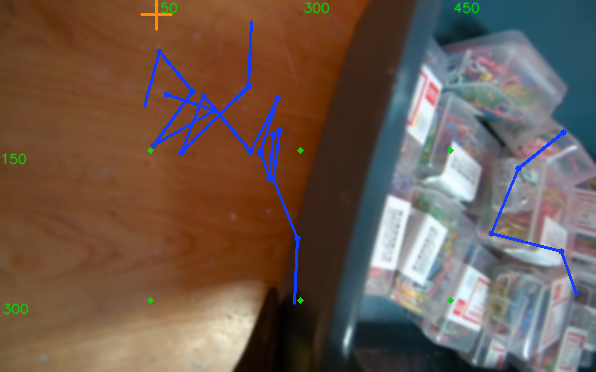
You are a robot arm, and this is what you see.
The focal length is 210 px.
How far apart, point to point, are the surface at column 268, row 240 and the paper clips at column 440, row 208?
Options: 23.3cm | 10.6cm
10.6cm

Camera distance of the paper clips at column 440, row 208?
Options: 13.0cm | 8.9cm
13.0cm

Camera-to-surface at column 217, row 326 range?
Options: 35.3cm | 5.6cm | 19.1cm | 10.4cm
10.4cm

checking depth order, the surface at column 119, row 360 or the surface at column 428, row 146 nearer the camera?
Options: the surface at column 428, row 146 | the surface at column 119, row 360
the surface at column 119, row 360

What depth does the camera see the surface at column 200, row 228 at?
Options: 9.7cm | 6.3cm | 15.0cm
9.7cm

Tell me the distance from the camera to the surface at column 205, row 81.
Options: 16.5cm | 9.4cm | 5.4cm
9.4cm

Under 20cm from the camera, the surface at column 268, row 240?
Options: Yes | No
Yes

